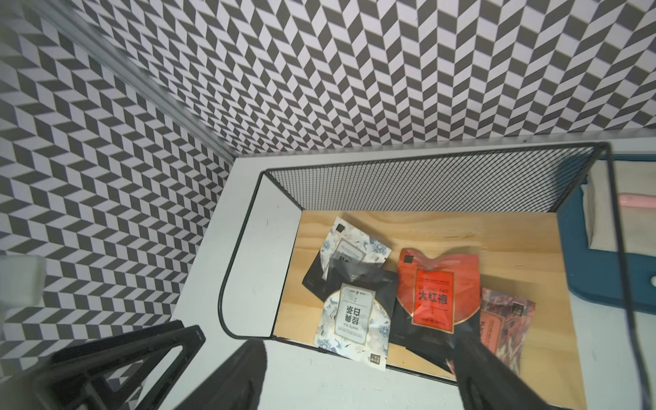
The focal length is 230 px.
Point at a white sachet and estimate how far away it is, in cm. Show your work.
Location: (355, 322)
Endpoints: (324, 306), (390, 320)
Size in pixels = sqrt((390 - 324)**2 + (320 - 306)**2) = 67 px
Actual size ~ 7.2 cm
Depth = focal length * actual size / size in pixels = 230 * 7.2 / 67 = 24.7 cm
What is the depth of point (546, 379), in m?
0.180
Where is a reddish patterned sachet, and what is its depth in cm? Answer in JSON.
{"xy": [508, 319], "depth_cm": 19.4}
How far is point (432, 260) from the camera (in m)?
0.236
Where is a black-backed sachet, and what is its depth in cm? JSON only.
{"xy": [376, 284], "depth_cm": 24.1}
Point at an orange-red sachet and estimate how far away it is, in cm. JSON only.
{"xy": [434, 301], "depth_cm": 21.6}
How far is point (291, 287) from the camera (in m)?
0.281
